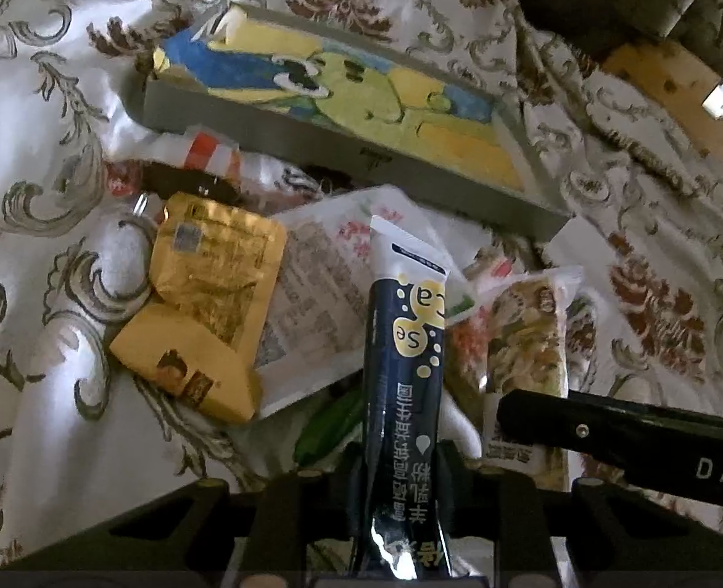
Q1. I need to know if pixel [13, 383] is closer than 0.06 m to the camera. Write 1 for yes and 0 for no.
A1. 0

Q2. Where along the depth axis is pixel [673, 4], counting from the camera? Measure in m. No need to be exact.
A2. Pixel [673, 4] sits about 0.57 m away.

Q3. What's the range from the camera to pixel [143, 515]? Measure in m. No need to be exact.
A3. Somewhere near 0.07 m.

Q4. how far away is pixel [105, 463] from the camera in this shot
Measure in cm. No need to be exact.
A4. Close to 14 cm.

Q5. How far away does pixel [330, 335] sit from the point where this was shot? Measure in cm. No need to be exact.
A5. Somewhere near 22 cm.

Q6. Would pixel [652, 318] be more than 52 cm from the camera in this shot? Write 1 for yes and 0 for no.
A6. 0

